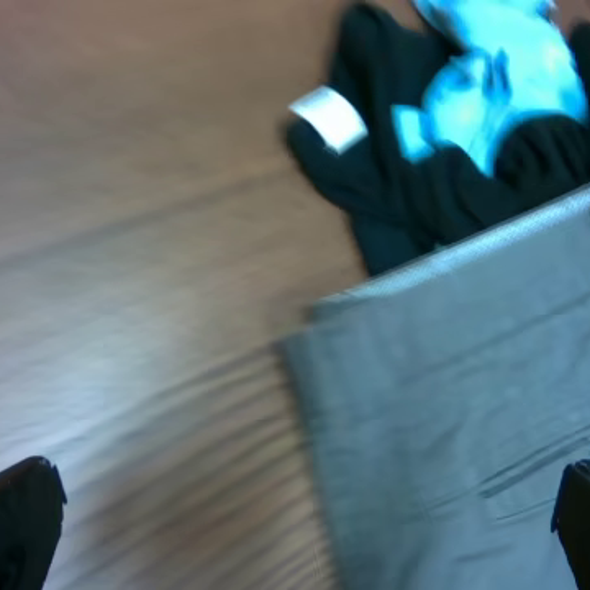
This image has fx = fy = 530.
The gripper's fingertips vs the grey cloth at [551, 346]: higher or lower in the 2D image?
lower
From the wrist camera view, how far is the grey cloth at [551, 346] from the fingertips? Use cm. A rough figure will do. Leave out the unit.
19
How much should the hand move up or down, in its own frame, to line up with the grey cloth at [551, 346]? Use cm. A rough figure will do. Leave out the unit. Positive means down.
6
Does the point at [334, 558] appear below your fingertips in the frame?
yes
